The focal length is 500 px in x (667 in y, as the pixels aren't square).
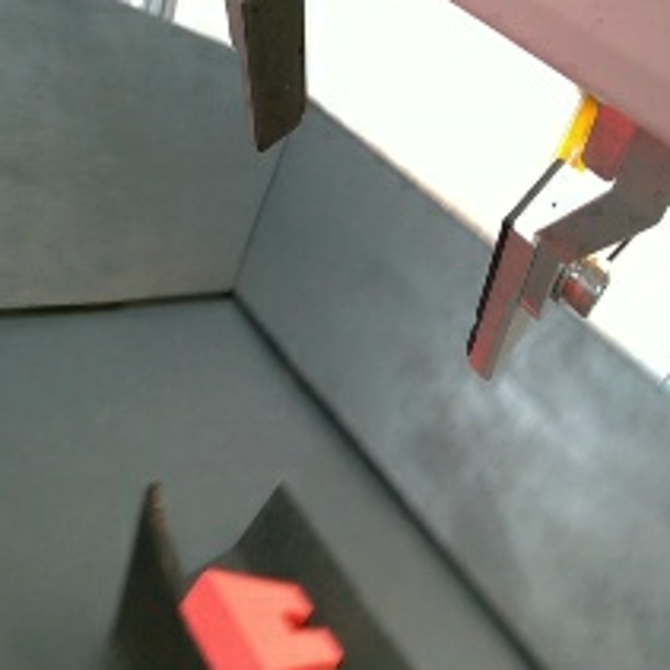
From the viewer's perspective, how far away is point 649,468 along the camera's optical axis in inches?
14.93

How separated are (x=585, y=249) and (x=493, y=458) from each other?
0.329 meters

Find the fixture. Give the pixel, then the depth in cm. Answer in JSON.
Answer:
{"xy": [166, 579], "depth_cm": 21.2}

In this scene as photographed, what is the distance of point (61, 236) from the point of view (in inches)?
15.27

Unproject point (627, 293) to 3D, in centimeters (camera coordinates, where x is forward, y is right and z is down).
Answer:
(49.6, 29.6, -3.2)

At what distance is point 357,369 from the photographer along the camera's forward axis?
0.453 meters

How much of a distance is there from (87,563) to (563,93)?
20.81 inches

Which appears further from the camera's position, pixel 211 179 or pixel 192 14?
pixel 192 14

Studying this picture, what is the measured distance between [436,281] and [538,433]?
0.460ft

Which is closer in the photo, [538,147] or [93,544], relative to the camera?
[93,544]

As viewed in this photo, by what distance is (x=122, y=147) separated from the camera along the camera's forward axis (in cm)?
43.1

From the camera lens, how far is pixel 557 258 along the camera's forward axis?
0.099m

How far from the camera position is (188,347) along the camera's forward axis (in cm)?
43.3

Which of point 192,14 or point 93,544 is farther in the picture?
point 192,14

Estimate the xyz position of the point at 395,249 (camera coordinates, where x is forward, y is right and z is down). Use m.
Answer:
(0.497, 0.061, -0.065)

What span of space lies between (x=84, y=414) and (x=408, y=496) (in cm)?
24.4

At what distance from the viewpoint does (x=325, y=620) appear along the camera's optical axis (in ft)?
0.914

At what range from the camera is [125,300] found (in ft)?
1.396
